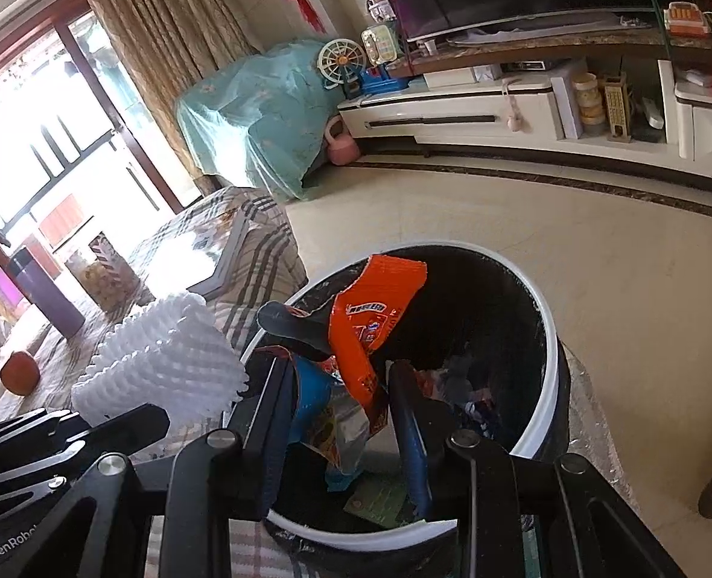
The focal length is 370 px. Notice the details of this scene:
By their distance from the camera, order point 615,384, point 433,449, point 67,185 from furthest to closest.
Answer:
point 67,185, point 615,384, point 433,449

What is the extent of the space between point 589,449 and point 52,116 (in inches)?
176.70

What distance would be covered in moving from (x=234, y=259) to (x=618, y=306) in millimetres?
763

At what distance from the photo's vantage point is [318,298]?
0.279 m

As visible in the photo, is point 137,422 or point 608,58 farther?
point 608,58

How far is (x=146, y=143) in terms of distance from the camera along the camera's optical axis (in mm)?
2246

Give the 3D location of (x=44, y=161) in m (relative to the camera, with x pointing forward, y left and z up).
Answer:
(2.651, 3.212, 1.284)

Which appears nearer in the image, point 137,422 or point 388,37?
point 137,422

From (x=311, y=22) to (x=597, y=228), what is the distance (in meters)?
1.848

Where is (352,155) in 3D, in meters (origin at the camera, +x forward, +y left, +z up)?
(1.875, 0.017, 0.702)

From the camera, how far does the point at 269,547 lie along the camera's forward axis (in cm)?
16.3

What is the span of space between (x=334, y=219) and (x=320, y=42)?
111.5cm

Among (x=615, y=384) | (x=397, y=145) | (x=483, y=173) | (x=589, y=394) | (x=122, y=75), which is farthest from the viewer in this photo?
(x=122, y=75)

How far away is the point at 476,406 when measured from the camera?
201 millimetres

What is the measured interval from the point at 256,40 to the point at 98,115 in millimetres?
2015

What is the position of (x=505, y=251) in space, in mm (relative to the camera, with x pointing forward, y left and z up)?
(961, -414, 99)

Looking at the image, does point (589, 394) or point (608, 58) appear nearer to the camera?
point (589, 394)

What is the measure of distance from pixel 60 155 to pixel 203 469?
14.082 ft

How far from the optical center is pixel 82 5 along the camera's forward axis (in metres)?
1.504

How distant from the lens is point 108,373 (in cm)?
13.0

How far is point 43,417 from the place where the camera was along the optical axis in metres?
0.134

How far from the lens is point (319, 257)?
1361 millimetres

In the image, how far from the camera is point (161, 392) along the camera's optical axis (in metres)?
0.135
